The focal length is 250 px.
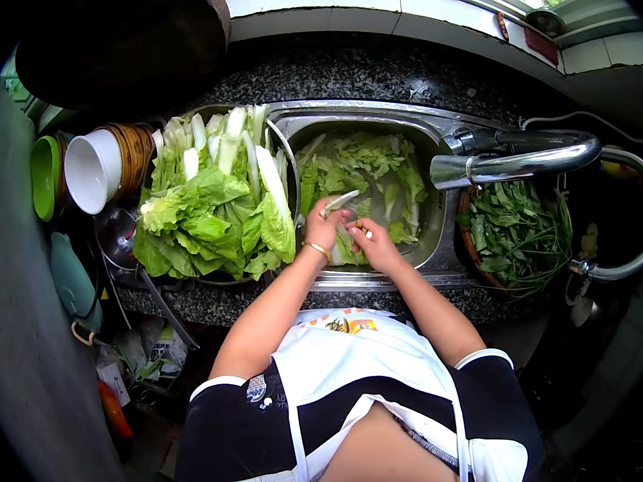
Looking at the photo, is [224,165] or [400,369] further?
[224,165]

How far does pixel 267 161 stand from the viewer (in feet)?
1.14

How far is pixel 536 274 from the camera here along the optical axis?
386 mm

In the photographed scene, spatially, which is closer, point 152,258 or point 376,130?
point 152,258

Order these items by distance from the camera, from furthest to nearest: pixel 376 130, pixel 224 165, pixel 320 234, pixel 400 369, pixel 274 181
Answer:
1. pixel 376 130
2. pixel 320 234
3. pixel 274 181
4. pixel 224 165
5. pixel 400 369

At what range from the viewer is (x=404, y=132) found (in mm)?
489

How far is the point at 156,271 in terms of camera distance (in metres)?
0.38

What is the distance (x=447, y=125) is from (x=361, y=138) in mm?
188

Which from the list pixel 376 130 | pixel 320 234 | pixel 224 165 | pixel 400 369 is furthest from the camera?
pixel 376 130

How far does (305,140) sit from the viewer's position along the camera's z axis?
0.51 meters

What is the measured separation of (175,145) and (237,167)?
122 mm

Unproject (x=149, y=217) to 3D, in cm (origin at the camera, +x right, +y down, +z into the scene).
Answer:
(-24.0, -3.5, 28.4)

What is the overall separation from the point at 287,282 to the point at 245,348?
4.98 inches

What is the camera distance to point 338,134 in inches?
19.78

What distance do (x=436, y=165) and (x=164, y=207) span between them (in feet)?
1.09

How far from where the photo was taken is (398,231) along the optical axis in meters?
0.57

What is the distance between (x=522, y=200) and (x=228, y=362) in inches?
23.22

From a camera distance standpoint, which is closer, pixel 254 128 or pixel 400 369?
pixel 400 369

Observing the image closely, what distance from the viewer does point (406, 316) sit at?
19.70 inches

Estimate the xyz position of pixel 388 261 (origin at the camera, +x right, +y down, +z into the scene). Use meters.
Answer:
(0.116, 0.036, 0.420)

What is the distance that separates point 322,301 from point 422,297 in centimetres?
20.9

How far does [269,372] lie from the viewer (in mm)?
220

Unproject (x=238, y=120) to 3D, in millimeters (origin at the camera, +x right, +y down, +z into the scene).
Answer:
(-124, -178, 322)
